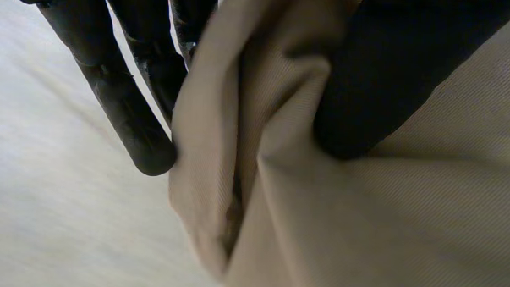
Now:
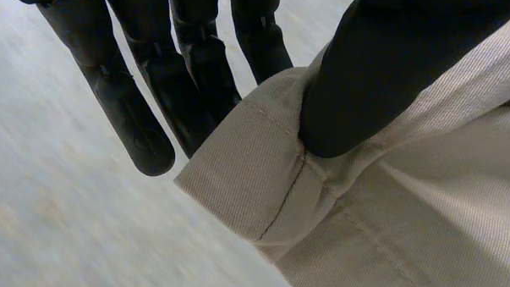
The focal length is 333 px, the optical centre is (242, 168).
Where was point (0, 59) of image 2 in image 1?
[27, 197]
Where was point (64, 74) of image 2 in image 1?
[88, 199]
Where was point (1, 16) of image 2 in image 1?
[30, 157]
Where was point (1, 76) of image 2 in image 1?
[28, 213]
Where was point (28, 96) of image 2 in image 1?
[53, 229]
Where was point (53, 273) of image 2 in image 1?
out of view
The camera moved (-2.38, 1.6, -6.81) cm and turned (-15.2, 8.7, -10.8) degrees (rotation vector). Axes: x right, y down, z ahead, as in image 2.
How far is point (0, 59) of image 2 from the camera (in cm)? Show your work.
Match in image 1: (27, 197)
Lens distortion: small
Without the rotation = (27, 197) rotated by (15.2, -8.7, 10.8) degrees = (-54, 53)
Shift in x = -54 - 0 = -54 px
Pixels from centre = -54 - 242 = -296 px
Depth = (focal length * move right - pixels from centre * move ahead) / shift = (333 * (-2.38) - (-296) * (-6.81)) / (-54) = (-792.54 - 2015.76) / (-54) = -2808.3 / (-54) = 52.0 cm
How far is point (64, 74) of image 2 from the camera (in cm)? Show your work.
Match in image 1: (88, 199)
Lens distortion: small
Without the rotation = (88, 199) rotated by (15.2, -8.7, 10.8) degrees = (22, 71)
Shift in x = 22 - 64 = -42 px
Pixels from centre = 22 - 242 = -220 px
Depth = (focal length * move right - pixels from centre * move ahead) / shift = (333 * (-2.38) - (-220) * (-6.81)) / (-42) = (-792.54 - 1498.2) / (-42) = -2290.74 / (-42) = 54.5 cm
